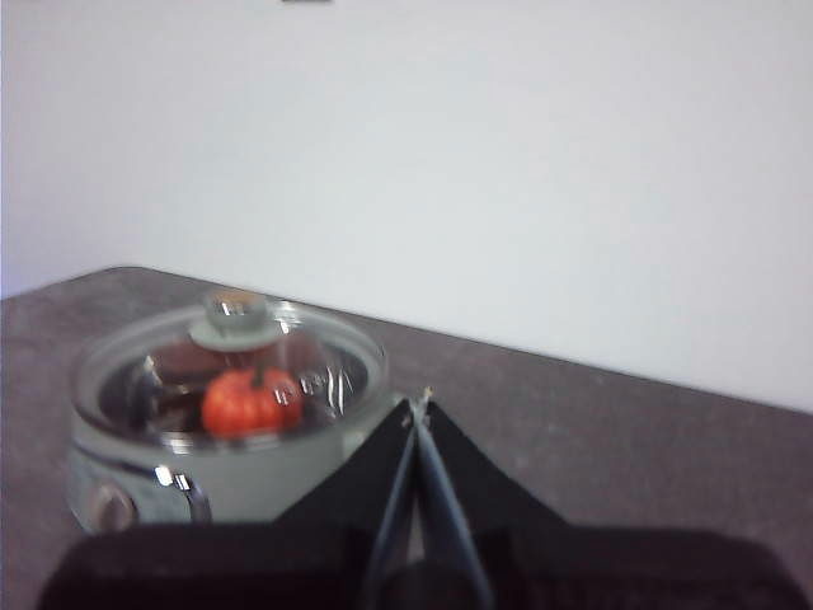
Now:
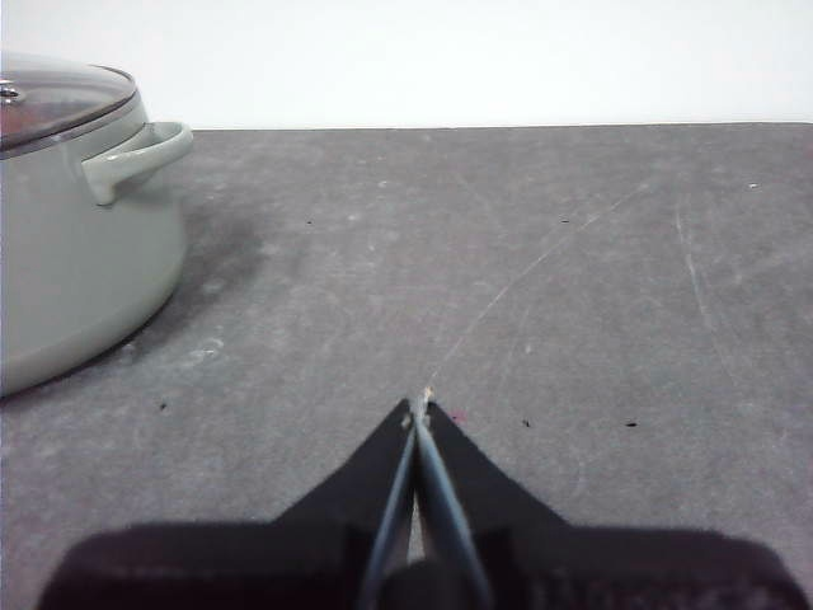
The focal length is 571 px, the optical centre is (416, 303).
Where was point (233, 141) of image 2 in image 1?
[431, 344]
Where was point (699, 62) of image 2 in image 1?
out of view
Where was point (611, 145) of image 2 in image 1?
[789, 438]
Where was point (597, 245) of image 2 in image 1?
hidden
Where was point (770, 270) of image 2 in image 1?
out of view
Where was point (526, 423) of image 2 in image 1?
out of view
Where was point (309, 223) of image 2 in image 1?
hidden
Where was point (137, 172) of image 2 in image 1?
hidden
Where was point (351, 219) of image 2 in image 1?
[520, 466]
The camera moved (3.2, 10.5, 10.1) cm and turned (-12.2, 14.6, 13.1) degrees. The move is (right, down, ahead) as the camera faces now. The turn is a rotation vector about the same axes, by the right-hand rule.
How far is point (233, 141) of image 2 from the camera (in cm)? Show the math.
Match in image 1: (431, 344)
Lens distortion: small
Without the rotation = (431, 344) rotated by (12.2, -14.6, -13.1) degrees = (279, 234)
Disparity in y = 234 − 141 = 93 px
Pixels from centre = 234 − 303 = -69 px
Depth = (focal length × move down − pixels from centre × move ahead) ÷ disparity = (571 × 10.5 − (-69) × 10.1) ÷ 93 = (5995.5 − (-696.9)) ÷ 93 = 6692.4 ÷ 93 = 72.0 cm
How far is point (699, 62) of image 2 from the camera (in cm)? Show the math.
Match in image 1: out of view, so can't triangulate
Depth by eye ≈ 67.9 cm
